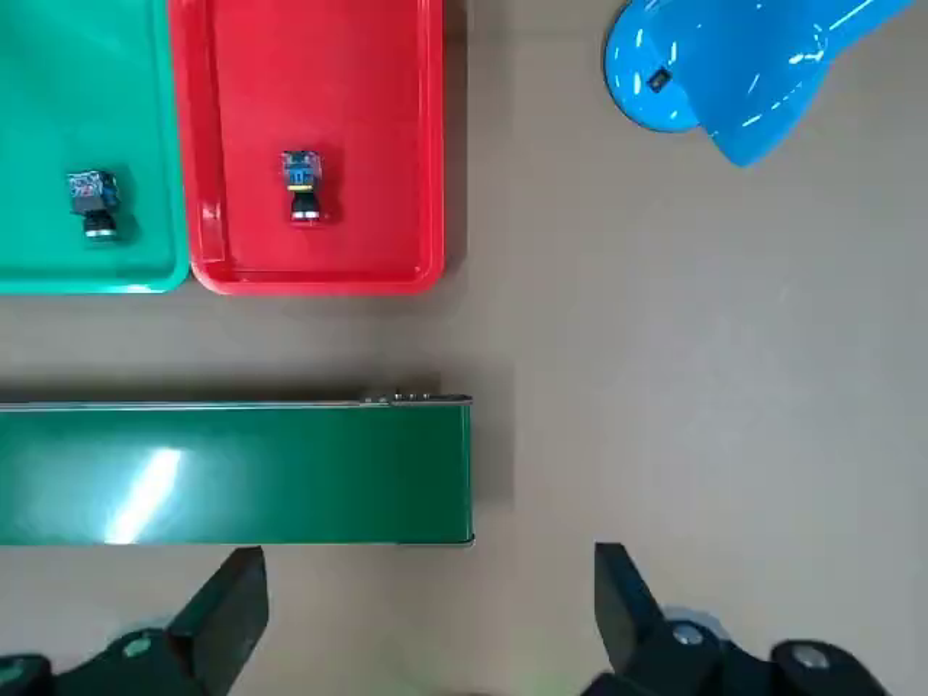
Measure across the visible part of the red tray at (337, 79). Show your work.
True size ≈ 25.9 cm
Opposite edges: (183, 147), (442, 147)
Size in the image = 442 - 183 = 259 px
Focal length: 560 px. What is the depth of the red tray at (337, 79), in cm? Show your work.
Depth = focal length · true size / size in the image = 560 · 25.9 / 259 = 56.0 cm
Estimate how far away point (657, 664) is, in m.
0.088
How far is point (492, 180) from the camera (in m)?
0.590
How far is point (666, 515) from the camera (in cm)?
65.9
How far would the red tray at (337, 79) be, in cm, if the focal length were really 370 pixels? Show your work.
Depth = focal length · true size / size in the image = 370 · 25.9 / 259 = 37.0 cm
